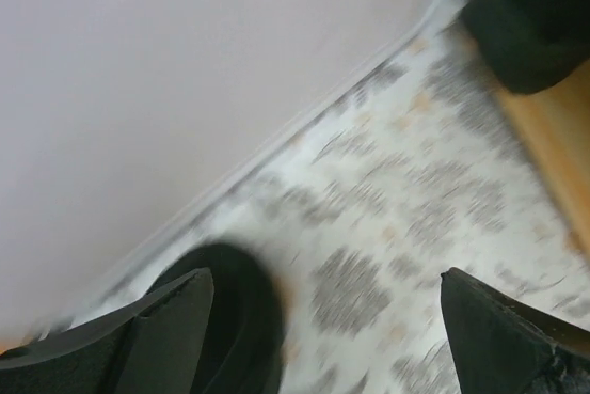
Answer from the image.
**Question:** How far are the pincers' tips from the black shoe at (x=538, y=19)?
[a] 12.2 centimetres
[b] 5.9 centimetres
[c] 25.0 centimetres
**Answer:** c

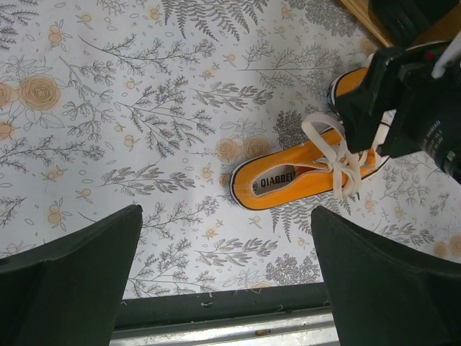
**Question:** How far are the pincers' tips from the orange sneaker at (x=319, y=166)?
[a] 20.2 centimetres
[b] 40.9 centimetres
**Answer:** a

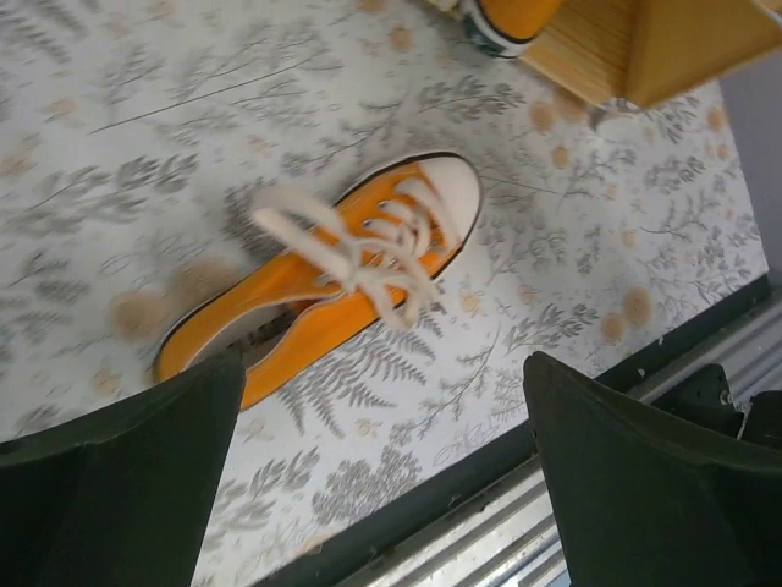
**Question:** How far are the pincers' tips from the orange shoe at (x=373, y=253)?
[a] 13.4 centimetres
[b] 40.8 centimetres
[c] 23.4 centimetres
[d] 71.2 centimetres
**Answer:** a

